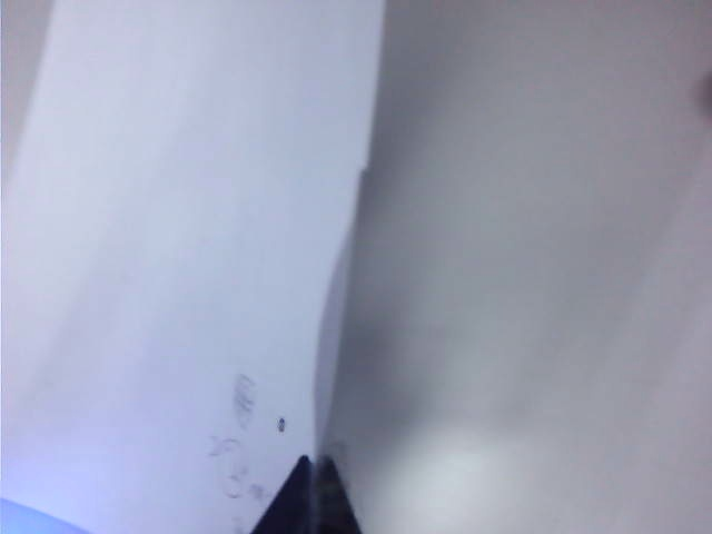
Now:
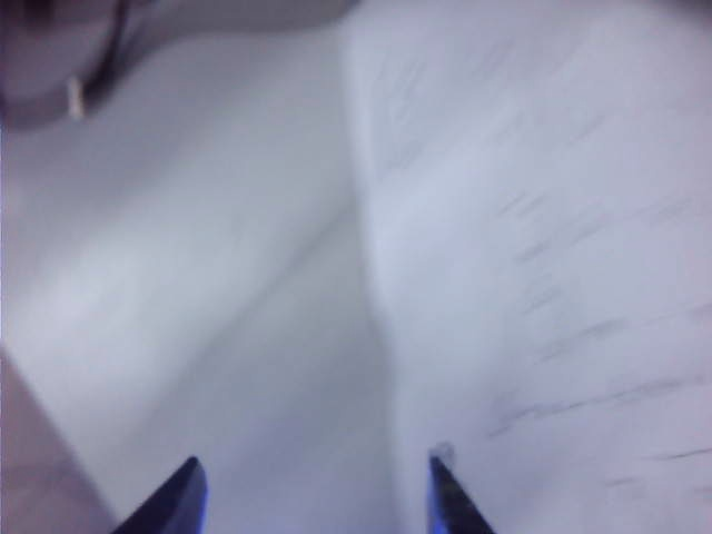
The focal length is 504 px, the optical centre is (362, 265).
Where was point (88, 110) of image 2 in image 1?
out of view
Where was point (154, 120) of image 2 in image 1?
out of view
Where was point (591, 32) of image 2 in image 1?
out of view
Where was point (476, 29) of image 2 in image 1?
out of view
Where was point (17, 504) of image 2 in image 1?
out of view
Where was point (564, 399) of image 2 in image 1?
[155, 182]
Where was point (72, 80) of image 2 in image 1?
out of view
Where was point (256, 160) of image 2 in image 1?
out of view
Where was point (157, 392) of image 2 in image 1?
out of view
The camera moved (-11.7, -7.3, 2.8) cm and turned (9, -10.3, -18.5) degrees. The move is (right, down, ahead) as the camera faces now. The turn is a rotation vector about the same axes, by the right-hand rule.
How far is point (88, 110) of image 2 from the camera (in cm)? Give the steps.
In image 1: out of view, so can't triangulate
Depth ≈ 28.0 cm
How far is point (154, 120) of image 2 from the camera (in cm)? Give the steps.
In image 1: out of view, so can't triangulate
Depth ≈ 27.0 cm
